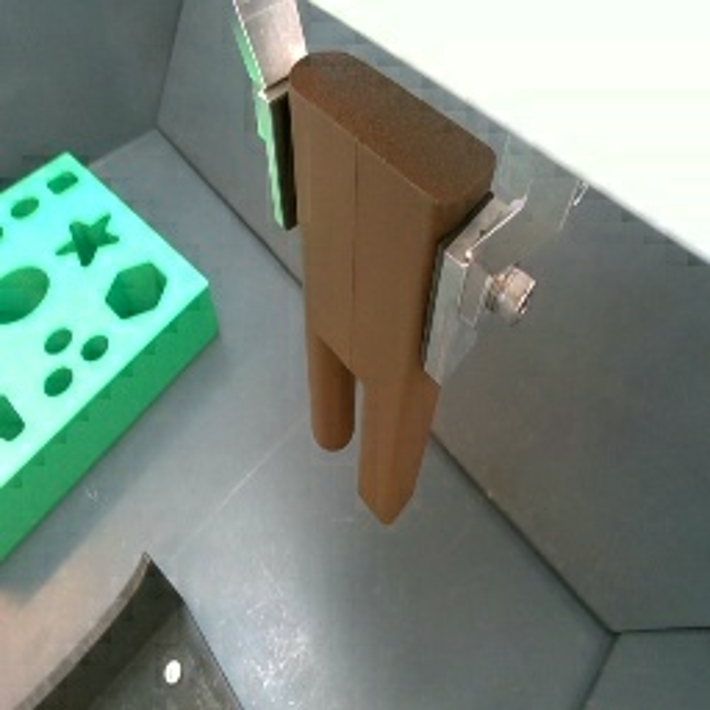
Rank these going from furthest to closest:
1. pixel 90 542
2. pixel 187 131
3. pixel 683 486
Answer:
pixel 187 131 > pixel 90 542 > pixel 683 486

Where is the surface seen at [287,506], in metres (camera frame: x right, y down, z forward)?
(-0.047, 0.089, 0.339)

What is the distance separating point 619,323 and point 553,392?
5.5cm

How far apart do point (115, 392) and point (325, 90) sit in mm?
291

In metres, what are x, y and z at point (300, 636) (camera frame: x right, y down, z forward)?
(-0.032, 0.146, 0.297)

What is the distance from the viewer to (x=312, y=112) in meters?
0.120

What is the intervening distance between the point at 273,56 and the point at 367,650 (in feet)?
0.903

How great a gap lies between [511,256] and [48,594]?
1.160 feet

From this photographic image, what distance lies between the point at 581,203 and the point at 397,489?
0.213 meters

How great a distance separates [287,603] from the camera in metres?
0.306

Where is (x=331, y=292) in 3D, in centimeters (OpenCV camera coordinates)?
(-0.6, -1.7, 15.6)

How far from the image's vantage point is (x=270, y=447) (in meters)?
0.361

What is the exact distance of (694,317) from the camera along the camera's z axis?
267mm

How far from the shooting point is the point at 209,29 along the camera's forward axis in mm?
505

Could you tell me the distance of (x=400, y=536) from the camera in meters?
0.330

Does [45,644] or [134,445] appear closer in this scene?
[45,644]

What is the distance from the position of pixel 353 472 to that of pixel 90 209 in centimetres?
31.8

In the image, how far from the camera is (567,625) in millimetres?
303

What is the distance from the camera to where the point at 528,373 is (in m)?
0.321

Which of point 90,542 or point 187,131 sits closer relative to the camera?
point 90,542

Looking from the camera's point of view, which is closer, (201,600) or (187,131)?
(201,600)

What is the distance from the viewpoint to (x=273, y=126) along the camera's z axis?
0.455ft

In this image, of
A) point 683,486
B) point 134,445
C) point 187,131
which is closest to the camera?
point 683,486
